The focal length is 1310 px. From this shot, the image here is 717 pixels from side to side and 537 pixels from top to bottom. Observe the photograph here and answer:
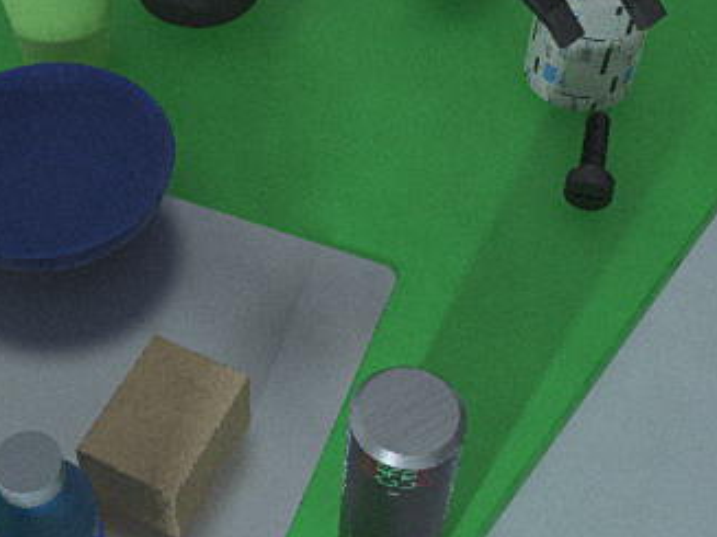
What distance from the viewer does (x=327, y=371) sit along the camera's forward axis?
75.7 cm

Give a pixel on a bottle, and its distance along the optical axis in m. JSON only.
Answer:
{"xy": [49, 535], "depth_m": 0.578}

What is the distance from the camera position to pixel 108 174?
82.9cm

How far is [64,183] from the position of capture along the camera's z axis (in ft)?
2.71

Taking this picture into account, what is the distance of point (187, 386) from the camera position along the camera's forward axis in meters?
0.69

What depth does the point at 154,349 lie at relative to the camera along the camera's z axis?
0.70 metres

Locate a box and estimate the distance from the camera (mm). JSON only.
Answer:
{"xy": [165, 435], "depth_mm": 671}

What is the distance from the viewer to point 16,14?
830 mm

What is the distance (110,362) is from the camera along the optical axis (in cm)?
75.3
